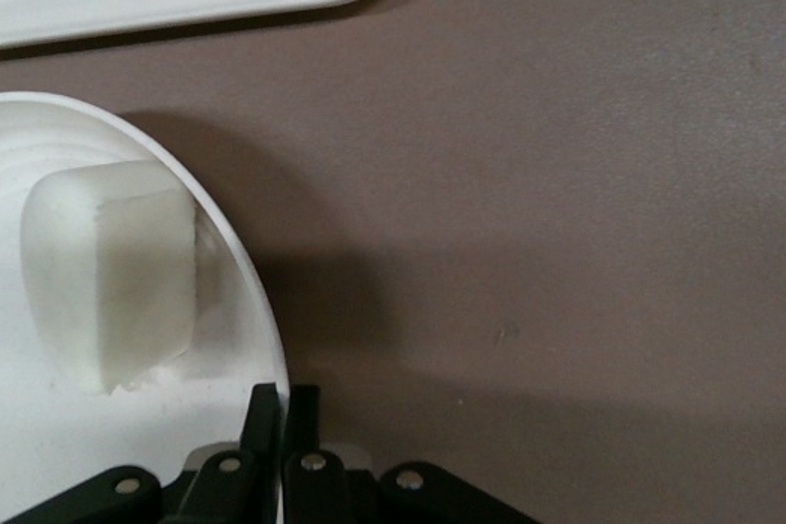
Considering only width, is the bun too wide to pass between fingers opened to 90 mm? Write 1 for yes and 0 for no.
0
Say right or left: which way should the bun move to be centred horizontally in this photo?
Right.
